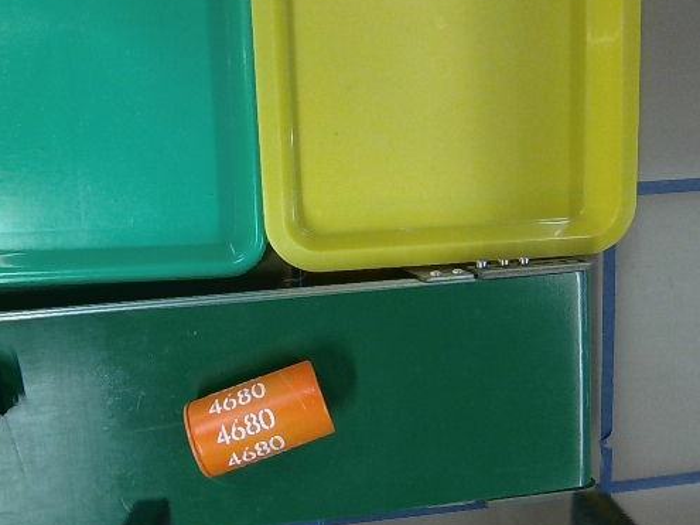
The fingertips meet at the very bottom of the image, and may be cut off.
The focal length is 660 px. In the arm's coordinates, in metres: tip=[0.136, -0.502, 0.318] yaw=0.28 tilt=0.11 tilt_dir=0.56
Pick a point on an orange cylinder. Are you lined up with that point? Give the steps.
Orange cylinder: pixel (266, 415)
Going straight down, the gripper lands at: (294, 335)
Gap right in the picture: about -0.019 m
Gap up in the picture: about -0.041 m
Picture right, in the arm's axes = (cos(yaw), sin(yaw)) = (cos(0.28), sin(0.28)) = (0.961, 0.276)
Picture up, in the arm's axes = (-sin(yaw), cos(yaw)) = (-0.276, 0.961)
Move = gap right * picture right + gap up * picture up = -0.019 * (0.961, 0.276) + (-0.041) * (-0.276, 0.961) = (-0.007, -0.045) m
Goal = tip + move = (0.136, -0.502) + (-0.007, -0.045) = (0.129, -0.547) m
Length of the move = sqrt((-0.007)^2 + (-0.045)^2) = 0.046 m
Lined up (within 0.02 m)? 0.046 >= 0.02, so no
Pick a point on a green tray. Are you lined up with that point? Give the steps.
Green tray: pixel (58, 89)
Going straight down, the gripper lands at: (294, 335)
Gap right in the picture: about -0.148 m
Gap up in the picture: about 0.161 m
Picture right, in the arm's axes = (cos(yaw), sin(yaw)) = (cos(0.28), sin(0.28)) = (0.961, 0.276)
Picture up, in the arm's axes = (-sin(yaw), cos(yaw)) = (-0.276, 0.961)
Move = gap right * picture right + gap up * picture up = -0.148 * (0.961, 0.276) + 0.161 * (-0.276, 0.961) = (-0.187, 0.114) m
Goal = tip + move = (0.136, -0.502) + (-0.187, 0.114) = (-0.051, -0.388) m
Length of the move = sqrt((-0.187)^2 + 0.114^2) = 0.219 m
Lined up (within 0.02 m)? 0.219 >= 0.02, so no
